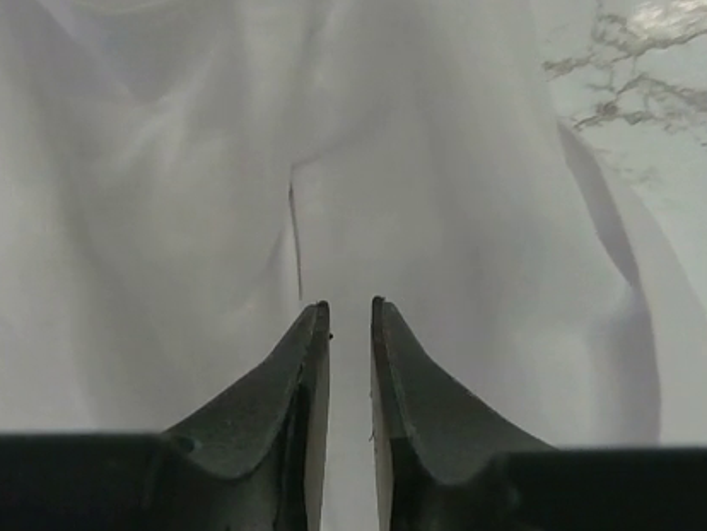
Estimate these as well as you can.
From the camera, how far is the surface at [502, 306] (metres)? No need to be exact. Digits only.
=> 0.20
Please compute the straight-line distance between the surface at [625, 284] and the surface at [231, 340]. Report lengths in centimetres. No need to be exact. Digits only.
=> 13
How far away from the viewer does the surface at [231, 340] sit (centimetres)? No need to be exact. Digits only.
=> 24
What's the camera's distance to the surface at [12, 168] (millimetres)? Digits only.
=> 260
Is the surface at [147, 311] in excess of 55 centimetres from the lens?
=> No.
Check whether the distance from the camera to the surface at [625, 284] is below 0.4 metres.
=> Yes.
